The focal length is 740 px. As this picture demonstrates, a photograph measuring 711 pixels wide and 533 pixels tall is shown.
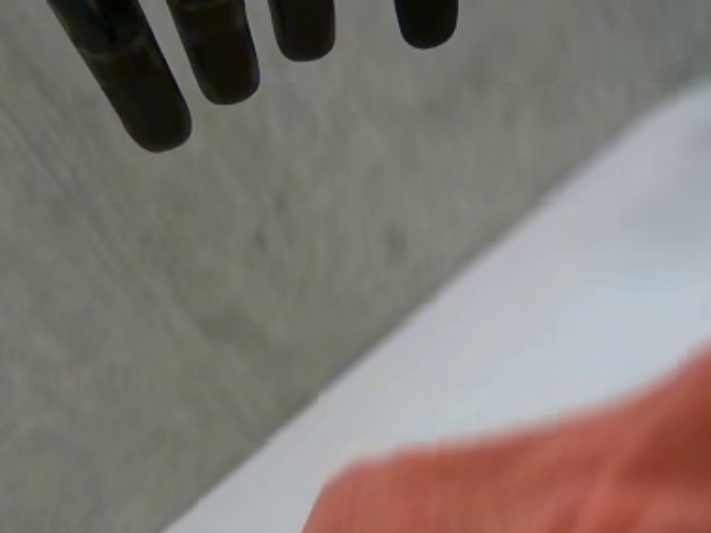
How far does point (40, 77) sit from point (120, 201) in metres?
0.109

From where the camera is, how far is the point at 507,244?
75.9cm

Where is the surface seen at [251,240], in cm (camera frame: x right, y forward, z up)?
(-9.1, 67.0, 2.3)

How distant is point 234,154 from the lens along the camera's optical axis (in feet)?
2.184

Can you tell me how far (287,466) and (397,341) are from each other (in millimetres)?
171

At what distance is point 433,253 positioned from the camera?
75.0cm

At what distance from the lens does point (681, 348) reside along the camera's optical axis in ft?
1.322

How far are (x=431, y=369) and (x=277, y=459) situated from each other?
5.88 inches

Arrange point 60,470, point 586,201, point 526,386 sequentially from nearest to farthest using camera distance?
point 526,386 < point 60,470 < point 586,201

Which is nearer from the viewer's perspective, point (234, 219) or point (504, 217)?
point (234, 219)

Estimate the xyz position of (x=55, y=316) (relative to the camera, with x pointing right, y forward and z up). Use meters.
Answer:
(-0.232, 0.599, -0.040)

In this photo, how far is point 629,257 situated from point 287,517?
319 mm

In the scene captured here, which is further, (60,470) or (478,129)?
(478,129)

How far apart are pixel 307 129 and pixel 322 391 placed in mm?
244

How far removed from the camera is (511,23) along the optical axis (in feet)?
2.636

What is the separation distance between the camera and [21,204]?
0.592m

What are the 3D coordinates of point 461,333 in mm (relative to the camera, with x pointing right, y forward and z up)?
(90, 619, -57)

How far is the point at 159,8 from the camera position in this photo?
0.638 m

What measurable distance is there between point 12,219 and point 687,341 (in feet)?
1.615

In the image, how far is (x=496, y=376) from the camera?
507 millimetres

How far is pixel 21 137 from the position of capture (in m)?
0.594

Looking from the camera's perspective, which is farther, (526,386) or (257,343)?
(257,343)

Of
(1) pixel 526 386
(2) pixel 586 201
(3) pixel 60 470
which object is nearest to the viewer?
(1) pixel 526 386
